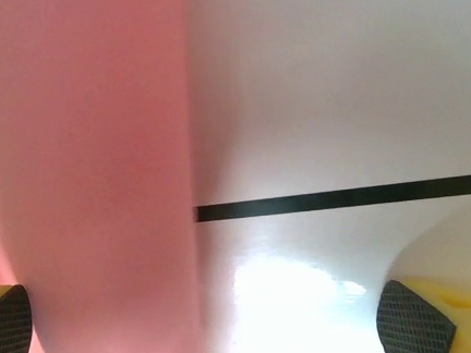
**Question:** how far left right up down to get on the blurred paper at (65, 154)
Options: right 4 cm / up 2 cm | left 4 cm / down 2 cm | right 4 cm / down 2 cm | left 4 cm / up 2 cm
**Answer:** left 4 cm / up 2 cm

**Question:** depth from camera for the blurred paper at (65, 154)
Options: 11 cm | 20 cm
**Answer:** 11 cm

